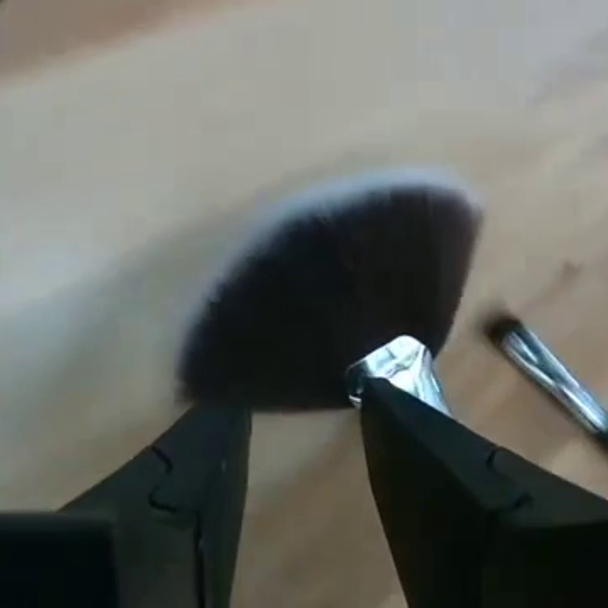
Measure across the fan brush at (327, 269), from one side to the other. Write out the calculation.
Actual size ≈ 5.3 cm
Edges: (324, 183), (334, 406)
Size in the image = √((334 - 324)² + (406 - 183)²) = 223 px
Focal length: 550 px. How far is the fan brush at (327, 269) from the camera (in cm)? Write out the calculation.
Depth = focal length × actual size / size in the image = 550 × 5.3 / 223 = 13.1 cm
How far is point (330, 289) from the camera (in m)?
0.13
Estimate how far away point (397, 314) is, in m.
0.13
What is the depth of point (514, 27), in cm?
15.9
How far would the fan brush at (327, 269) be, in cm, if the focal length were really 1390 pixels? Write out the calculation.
Depth = focal length × actual size / size in the image = 1390 × 5.3 / 223 = 33.0 cm
